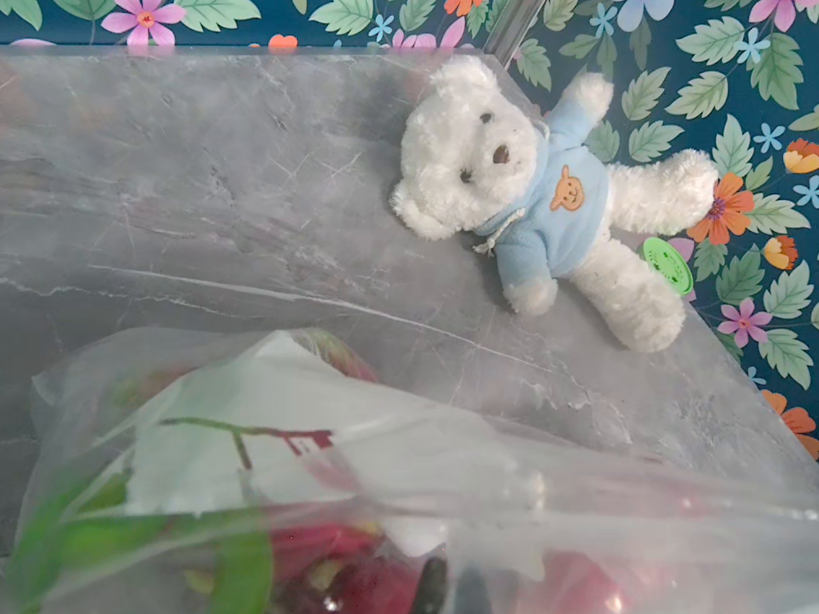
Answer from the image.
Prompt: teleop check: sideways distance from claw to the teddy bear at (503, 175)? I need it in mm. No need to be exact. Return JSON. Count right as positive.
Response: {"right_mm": 36}

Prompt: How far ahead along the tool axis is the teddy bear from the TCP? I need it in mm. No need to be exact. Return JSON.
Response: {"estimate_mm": 332}

